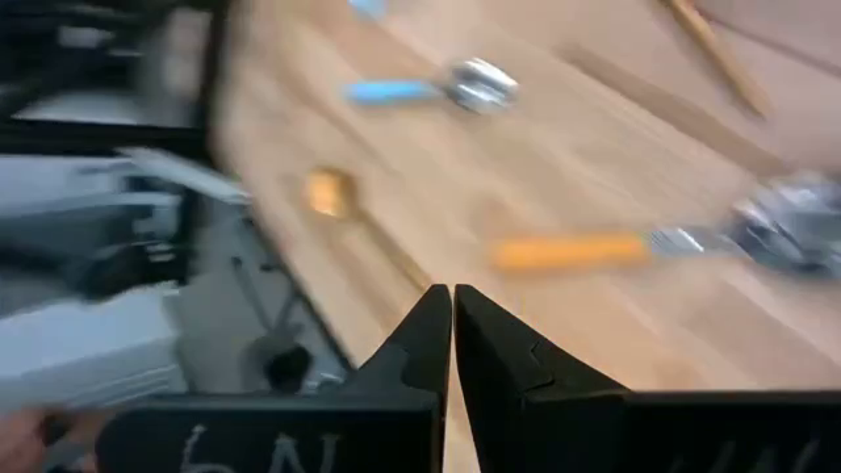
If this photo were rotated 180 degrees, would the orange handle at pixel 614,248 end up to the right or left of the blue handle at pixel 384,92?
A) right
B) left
B
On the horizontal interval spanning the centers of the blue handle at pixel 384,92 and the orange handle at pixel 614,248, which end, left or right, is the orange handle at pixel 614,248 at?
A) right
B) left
A
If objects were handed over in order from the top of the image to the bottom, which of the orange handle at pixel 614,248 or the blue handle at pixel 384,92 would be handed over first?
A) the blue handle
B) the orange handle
A
